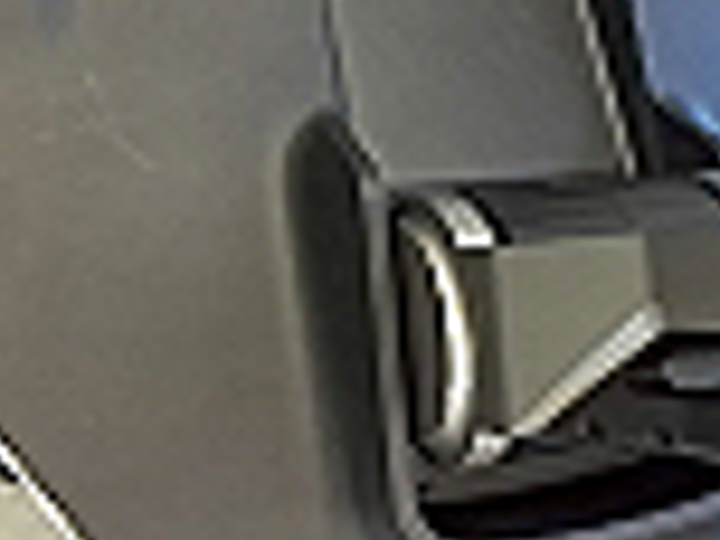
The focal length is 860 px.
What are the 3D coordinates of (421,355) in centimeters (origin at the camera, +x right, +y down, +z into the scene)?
(2.7, 3.7, 37.1)

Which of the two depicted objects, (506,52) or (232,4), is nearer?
(232,4)

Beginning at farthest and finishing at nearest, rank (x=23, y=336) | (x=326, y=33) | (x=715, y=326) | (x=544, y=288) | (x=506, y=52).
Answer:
(x=506, y=52), (x=326, y=33), (x=23, y=336), (x=544, y=288), (x=715, y=326)

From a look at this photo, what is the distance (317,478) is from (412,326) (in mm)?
86

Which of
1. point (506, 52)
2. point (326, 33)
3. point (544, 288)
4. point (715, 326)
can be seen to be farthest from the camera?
point (506, 52)

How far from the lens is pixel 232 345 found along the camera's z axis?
39.9 cm

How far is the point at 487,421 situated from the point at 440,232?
0.08 m

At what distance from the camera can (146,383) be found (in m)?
0.39

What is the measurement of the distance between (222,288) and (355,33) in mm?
173

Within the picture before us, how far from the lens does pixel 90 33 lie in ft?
1.34

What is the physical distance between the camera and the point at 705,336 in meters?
0.29

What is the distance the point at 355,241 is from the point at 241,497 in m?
0.13

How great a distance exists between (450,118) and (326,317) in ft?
0.50

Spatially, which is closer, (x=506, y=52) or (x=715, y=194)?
(x=715, y=194)

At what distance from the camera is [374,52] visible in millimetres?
481

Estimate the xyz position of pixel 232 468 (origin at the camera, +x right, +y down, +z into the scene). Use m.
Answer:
(-0.057, 0.089, 0.392)

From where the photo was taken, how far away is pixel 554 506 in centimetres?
44.2

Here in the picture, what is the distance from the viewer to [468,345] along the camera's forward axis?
13.60 inches

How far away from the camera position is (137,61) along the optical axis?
411 mm

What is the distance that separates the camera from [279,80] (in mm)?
426

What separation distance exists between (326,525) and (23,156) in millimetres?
218

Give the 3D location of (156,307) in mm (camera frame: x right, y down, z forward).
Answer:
(-92, 17, 395)

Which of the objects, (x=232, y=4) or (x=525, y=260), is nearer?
(x=525, y=260)
